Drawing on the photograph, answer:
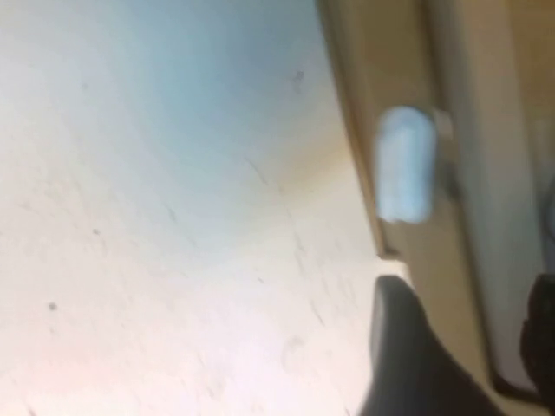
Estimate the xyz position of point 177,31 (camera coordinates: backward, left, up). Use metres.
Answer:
(-0.282, 0.050, 0.098)

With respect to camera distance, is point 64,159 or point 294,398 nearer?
point 64,159

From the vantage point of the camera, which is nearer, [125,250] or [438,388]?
[438,388]

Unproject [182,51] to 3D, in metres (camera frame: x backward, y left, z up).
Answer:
(-0.284, 0.047, 0.088)

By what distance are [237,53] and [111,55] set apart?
0.086 meters

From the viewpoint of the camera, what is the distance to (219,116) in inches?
11.91

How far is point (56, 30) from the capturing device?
0.766ft

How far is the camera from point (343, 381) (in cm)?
38.3

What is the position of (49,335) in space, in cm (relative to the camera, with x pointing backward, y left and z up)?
(-22.7, 9.5, -5.3)

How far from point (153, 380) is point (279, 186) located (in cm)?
14.2

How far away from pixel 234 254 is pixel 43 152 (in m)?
0.122

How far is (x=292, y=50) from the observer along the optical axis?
1.156 ft

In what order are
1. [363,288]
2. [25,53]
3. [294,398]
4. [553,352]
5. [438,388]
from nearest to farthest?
1. [438,388]
2. [553,352]
3. [25,53]
4. [294,398]
5. [363,288]

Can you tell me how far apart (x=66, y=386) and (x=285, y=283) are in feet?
0.494

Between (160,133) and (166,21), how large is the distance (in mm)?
60

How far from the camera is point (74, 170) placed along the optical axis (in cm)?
23.7

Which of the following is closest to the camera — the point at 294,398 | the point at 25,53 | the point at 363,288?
the point at 25,53

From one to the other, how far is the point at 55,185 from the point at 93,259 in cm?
3.8

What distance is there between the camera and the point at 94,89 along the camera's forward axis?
246 millimetres

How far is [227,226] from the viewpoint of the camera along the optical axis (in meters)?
0.305

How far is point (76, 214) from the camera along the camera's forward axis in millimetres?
238

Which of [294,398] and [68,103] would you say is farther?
[294,398]

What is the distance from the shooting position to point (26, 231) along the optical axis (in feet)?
0.727
